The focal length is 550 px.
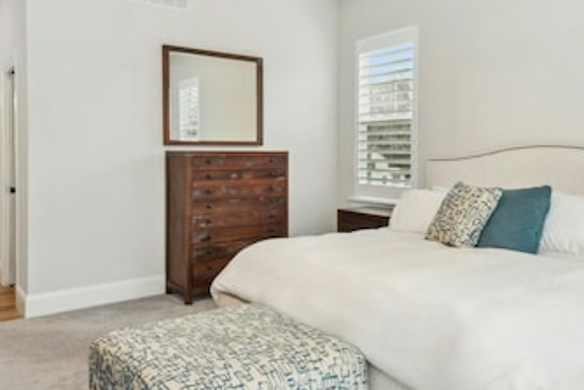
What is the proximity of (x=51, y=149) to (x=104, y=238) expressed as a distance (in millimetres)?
799

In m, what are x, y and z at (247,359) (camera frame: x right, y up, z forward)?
(-0.16, -0.58, 1.92)

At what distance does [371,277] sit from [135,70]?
3.02m

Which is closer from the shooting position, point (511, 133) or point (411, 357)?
point (411, 357)

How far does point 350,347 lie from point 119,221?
288cm

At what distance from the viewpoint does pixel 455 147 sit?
14.9 feet

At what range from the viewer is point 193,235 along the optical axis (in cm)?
437

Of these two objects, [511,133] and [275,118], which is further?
[275,118]

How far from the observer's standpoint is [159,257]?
4.71 m

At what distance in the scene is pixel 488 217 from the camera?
10.3 feet

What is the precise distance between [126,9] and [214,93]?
980 millimetres

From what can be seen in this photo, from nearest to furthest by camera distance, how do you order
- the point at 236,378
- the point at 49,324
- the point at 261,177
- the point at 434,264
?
the point at 236,378, the point at 434,264, the point at 49,324, the point at 261,177

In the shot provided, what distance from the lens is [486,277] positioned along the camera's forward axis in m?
2.29

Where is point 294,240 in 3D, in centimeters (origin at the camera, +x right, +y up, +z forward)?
(2, -27, 320)

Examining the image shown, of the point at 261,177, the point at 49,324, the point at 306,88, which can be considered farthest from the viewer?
the point at 306,88

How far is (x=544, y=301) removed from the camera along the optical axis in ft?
6.41

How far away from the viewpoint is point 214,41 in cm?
493

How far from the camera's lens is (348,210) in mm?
5131

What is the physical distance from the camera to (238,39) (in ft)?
16.7

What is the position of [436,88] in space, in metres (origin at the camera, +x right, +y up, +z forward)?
(1.23, 0.90, 4.68)

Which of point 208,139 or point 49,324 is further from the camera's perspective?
point 208,139

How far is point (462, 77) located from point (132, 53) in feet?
8.81

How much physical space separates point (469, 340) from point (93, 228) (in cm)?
337
